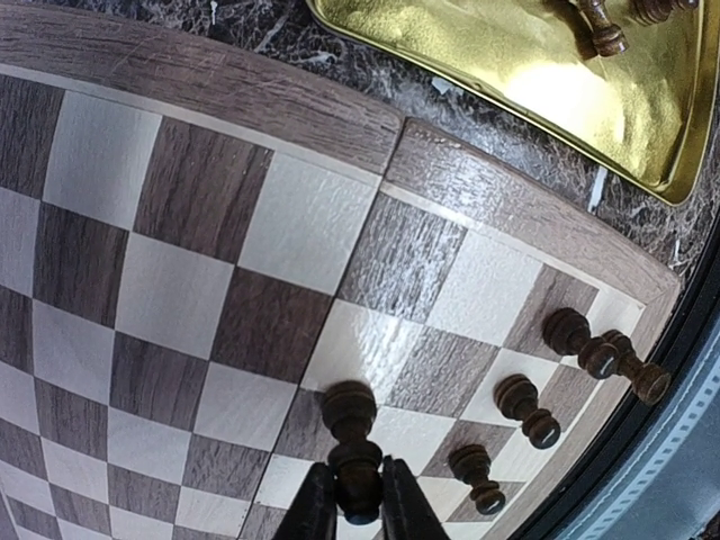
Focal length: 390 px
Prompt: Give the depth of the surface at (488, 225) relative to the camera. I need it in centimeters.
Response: about 10.3 centimeters

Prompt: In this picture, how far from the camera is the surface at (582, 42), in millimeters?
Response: about 109 millimeters

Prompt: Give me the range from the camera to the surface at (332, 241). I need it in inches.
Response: about 3.9 inches

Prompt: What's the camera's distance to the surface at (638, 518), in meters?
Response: about 0.237 meters

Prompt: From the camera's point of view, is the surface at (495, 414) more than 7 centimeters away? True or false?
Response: true

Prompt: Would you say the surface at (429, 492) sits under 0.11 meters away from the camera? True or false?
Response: false

